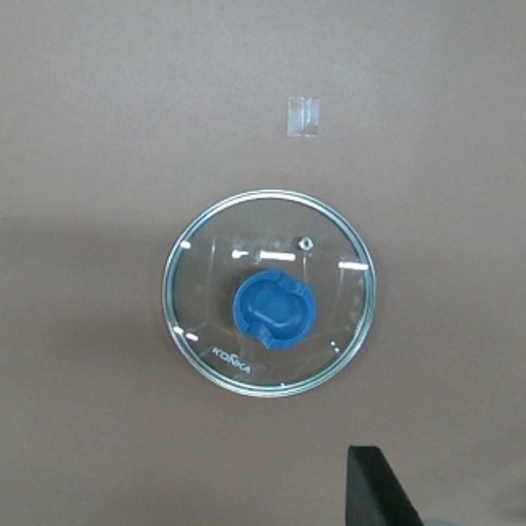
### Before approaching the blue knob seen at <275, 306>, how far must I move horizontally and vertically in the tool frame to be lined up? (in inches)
The in-plane displacement from the gripper axis to the blue knob seen at <275, 306> amounts to 2.5 in to the right and 1.1 in down.

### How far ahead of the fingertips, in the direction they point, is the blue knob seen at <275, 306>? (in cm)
For the fingertips to be even with the blue knob seen at <275, 306>, the arm must advance 29.5 cm.

